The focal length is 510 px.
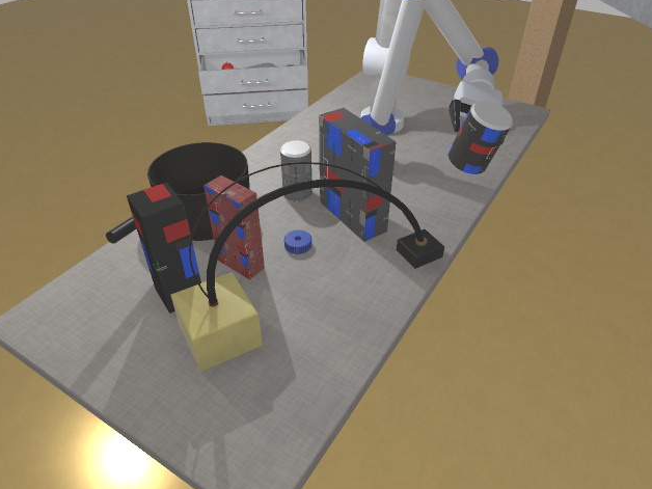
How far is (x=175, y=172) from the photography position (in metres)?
1.130

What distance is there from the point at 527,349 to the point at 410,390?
17.09 inches

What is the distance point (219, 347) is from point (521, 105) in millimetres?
1178

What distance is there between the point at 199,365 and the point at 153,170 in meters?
0.459

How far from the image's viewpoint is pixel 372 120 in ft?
3.820

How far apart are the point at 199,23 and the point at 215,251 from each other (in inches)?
83.13

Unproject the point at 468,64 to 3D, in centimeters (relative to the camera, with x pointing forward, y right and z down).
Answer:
(103.9, 28.9, -36.3)

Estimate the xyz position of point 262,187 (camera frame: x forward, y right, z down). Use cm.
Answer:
(119.2, -14.8, -13.2)

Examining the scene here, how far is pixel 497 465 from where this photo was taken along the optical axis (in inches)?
54.83

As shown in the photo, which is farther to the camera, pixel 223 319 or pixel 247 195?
pixel 247 195

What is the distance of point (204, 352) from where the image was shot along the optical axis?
0.781 metres

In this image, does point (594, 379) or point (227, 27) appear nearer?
point (594, 379)

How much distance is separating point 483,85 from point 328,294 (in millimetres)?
491

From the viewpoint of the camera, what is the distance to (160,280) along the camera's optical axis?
0.845 m

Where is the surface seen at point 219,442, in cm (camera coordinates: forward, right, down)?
(71.7, -14.9, 27.7)

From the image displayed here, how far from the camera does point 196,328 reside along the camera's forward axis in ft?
2.524

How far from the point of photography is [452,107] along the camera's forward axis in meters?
0.939

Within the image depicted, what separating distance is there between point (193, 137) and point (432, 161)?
5.933 ft

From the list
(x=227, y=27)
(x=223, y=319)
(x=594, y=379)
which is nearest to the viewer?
(x=223, y=319)

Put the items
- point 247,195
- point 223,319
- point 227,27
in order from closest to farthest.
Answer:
1. point 223,319
2. point 247,195
3. point 227,27

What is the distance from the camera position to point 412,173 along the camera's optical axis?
1234mm

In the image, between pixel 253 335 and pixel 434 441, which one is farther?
pixel 434 441

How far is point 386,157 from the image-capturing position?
0.939 meters
